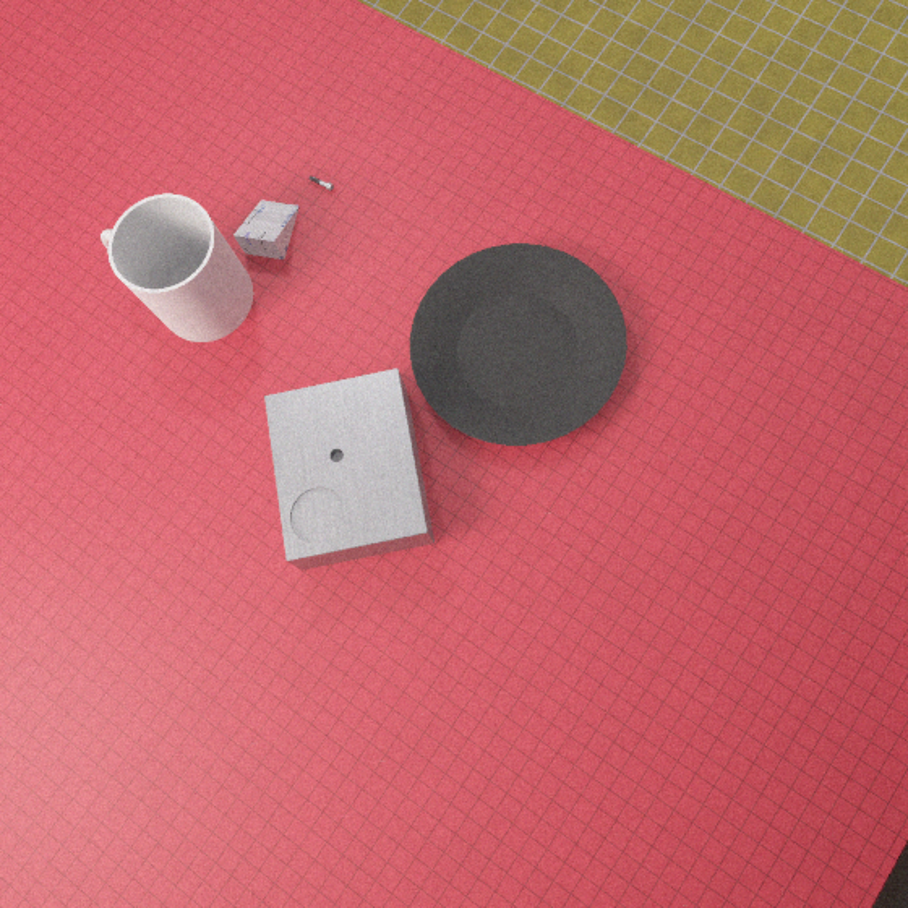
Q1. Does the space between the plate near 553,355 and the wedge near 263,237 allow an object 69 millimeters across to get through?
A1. yes

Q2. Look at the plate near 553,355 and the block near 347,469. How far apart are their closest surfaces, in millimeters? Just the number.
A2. 11

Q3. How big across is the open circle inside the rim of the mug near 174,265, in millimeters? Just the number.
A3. 87

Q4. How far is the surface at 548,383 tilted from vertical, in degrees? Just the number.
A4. 90

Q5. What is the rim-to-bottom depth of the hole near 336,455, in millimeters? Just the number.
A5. 11

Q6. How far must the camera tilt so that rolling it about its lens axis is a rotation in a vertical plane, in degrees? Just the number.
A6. 74

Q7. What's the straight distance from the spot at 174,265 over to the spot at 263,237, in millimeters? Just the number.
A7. 98

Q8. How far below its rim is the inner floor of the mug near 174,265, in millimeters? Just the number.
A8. 107

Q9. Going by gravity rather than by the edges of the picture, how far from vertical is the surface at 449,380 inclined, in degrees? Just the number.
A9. 66

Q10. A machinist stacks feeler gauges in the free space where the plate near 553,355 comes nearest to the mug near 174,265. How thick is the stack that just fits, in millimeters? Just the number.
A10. 164

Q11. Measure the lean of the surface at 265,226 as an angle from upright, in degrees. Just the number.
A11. 59

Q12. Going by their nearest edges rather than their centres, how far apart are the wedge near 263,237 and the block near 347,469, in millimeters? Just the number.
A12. 157

